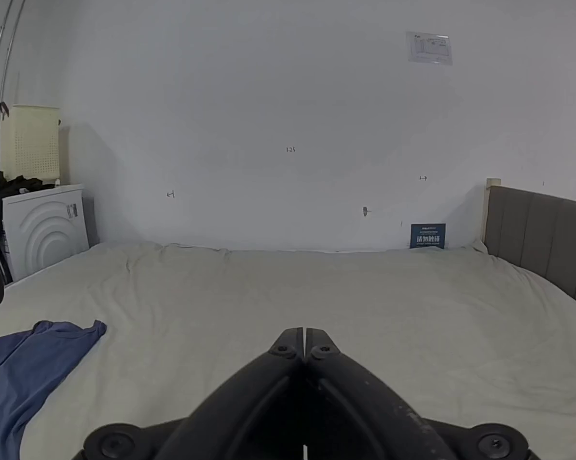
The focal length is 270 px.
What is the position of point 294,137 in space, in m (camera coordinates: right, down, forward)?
(0.024, -0.419, 1.191)

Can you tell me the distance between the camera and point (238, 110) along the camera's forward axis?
3.942 feet

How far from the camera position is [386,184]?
1170 millimetres

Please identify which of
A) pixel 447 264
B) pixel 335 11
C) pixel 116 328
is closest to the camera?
pixel 116 328

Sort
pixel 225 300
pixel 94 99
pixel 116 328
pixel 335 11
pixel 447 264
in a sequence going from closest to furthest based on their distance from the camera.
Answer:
pixel 116 328, pixel 225 300, pixel 447 264, pixel 335 11, pixel 94 99

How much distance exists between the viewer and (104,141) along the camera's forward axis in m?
1.367

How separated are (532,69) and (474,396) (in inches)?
62.55

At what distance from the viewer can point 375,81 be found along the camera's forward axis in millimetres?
1068

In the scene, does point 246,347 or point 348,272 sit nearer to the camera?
point 246,347

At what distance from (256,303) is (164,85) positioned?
1216mm

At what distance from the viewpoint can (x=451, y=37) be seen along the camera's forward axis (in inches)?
36.88

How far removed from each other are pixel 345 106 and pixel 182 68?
0.863 m

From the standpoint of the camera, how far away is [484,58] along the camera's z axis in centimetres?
92.8

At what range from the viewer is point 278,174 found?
124.1cm

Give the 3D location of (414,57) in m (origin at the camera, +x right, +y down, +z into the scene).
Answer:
(0.575, -0.801, 1.004)

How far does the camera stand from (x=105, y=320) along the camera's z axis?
0.618 metres

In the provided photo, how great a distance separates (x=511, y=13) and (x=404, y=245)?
146.6 centimetres

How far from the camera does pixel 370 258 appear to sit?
1.082 m

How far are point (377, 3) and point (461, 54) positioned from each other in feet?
1.594

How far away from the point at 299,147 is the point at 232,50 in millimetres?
603

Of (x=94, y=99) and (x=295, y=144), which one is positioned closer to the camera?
(x=295, y=144)

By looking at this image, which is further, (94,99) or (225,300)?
(94,99)

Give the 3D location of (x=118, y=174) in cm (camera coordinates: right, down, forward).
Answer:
(-99.6, -30.9, 139.3)
